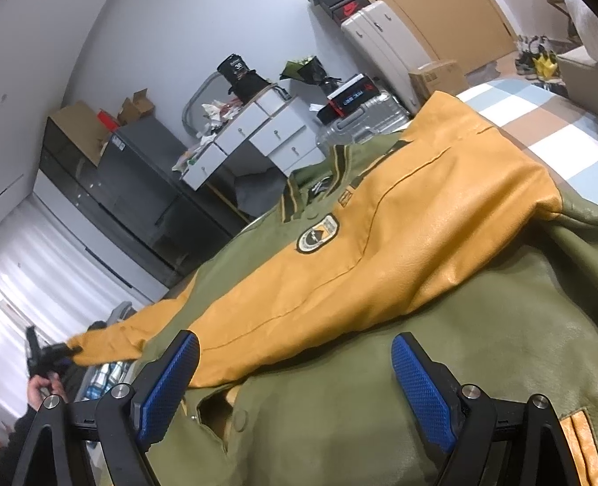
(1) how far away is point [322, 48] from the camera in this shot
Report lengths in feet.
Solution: 4.6
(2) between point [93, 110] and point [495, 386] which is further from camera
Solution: point [93, 110]
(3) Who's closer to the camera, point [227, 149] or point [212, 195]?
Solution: point [227, 149]
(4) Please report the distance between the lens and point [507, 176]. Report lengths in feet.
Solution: 0.4
